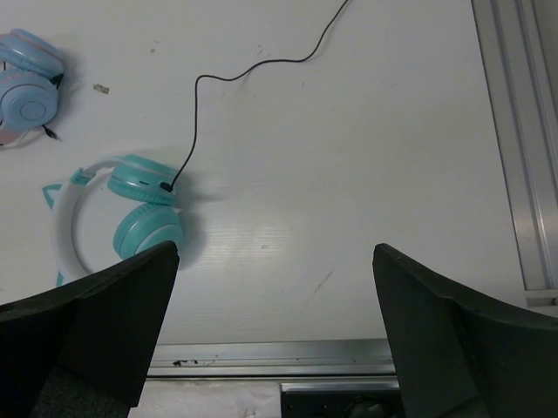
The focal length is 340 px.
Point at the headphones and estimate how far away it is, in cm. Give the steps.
Location: (30, 83)
Edges: (32, 34), (32, 128)
Apparent size = 128 - 34 = 94 px
True size ~ 13.4 cm
Depth = focal length * true size / apparent size = 340 * 13.4 / 94 = 48.5 cm
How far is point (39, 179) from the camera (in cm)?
52.2
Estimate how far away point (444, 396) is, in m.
0.083
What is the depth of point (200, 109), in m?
0.495
